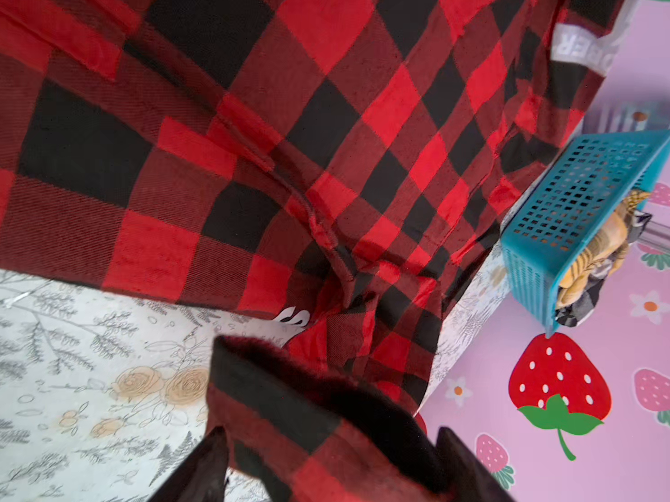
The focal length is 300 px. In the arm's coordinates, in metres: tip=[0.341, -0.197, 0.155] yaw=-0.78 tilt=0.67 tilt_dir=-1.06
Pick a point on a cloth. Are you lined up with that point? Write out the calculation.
Cloth: pixel (265, 151)
Where the gripper would land, going straight down: (195, 251)
Gap right in the picture: about 0.050 m
Gap up in the picture: about 0.044 m
Picture right, in the arm's axes = (cos(yaw), sin(yaw)) = (cos(-0.78), sin(-0.78)) = (0.711, -0.703)
Picture up, in the arm's axes = (-sin(yaw), cos(yaw)) = (0.703, 0.711)
Move = gap right * picture right + gap up * picture up = 0.050 * (0.711, -0.703) + 0.044 * (0.703, 0.711) = (0.066, -0.004) m
New position = tip + move = (0.341, -0.197) + (0.066, -0.004) = (0.407, -0.201) m
Length of the move = sqrt(0.066^2 + (-0.004)^2) = 0.066 m
Lined up (within 0.02 m)? 0.066 >= 0.02, so no
